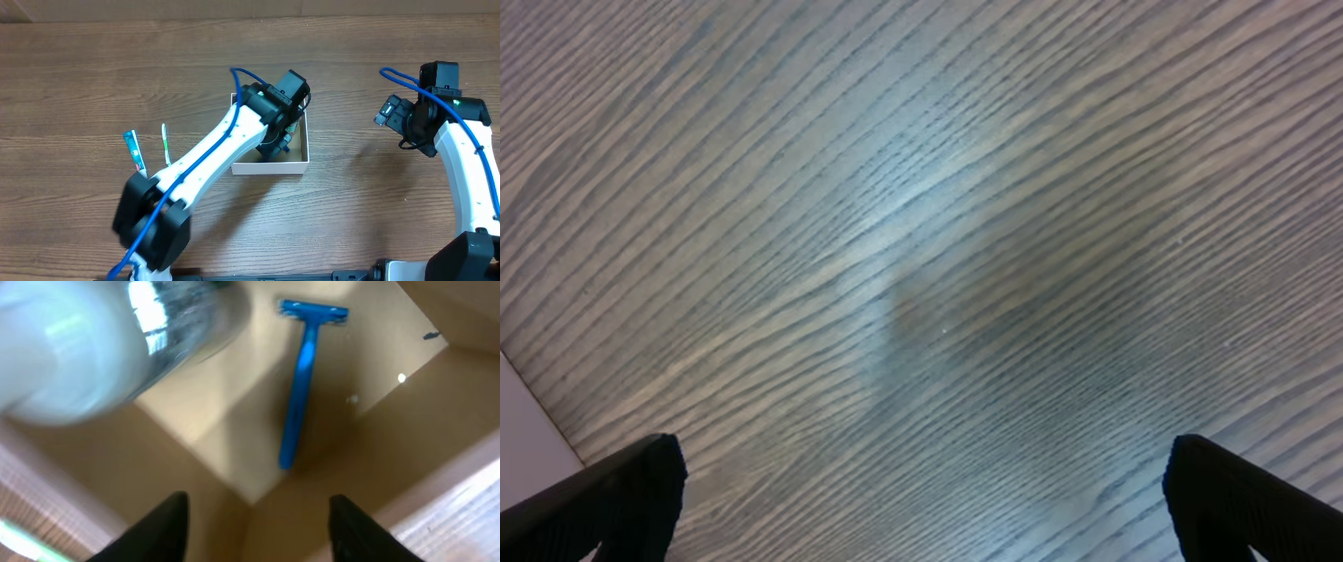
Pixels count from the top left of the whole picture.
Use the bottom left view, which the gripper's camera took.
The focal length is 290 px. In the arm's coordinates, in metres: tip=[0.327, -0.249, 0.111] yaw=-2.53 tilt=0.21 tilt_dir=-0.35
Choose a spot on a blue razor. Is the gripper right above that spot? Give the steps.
Blue razor: at (300, 382)
Where the gripper would land: (280, 404)
Error right in the image: about 0.013 m
Error up in the image: about 0.018 m
Image right, in the arm's axes = (cos(yaw), sin(yaw)) = (cos(-2.53), sin(-2.53)) = (-0.819, -0.574)
Image up, in the arm's axes = (-sin(yaw), cos(yaw)) = (0.574, -0.819)
Move = error right * image right + error up * image up = 0.013 * (-0.819, -0.574) + 0.018 * (0.574, -0.819) = (0.000, -0.022) m
Goal = tip + move = (0.327, -0.249) + (0.000, -0.022) = (0.327, -0.271) m
Distance to move = sqrt(0.000^2 + (-0.022)^2) = 0.022 m
Lined up (within 0.02 m)? 0.022 >= 0.02, so no
